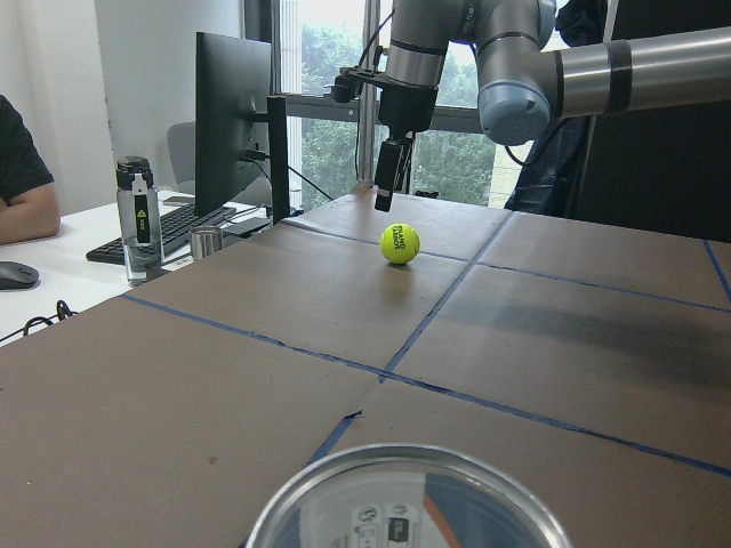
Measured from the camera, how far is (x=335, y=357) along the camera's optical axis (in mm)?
617

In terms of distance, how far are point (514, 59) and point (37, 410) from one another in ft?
1.993

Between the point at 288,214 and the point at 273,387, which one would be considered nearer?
the point at 273,387

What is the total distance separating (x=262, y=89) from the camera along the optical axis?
4.016ft

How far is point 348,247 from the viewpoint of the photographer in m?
0.978

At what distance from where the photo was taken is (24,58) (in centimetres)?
211.3

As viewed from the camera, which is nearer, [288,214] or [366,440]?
[366,440]

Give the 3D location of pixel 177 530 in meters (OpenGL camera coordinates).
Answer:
(-0.136, -0.183, -0.383)

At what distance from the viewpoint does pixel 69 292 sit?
0.956m

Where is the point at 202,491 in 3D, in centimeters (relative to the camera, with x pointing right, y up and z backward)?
(-12.9, -16.9, -41.9)

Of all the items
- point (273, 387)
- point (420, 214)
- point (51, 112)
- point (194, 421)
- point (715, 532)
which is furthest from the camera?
point (51, 112)

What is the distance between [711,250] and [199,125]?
1014 mm

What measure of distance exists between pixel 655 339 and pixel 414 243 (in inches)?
14.91

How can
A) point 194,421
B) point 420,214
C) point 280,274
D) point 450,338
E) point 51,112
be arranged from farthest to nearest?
point 51,112, point 420,214, point 280,274, point 450,338, point 194,421

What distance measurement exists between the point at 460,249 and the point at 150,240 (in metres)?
0.573

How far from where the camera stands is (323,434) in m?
0.489

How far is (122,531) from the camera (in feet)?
1.247

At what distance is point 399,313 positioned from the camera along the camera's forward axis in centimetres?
73.3

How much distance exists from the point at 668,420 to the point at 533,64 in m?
0.400

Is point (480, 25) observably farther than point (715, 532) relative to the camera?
Yes

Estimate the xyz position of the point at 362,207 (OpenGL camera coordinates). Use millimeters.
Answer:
(-8, 164, -1248)

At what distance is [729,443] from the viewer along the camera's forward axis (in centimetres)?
50.4

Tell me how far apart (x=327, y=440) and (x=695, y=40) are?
0.555 meters
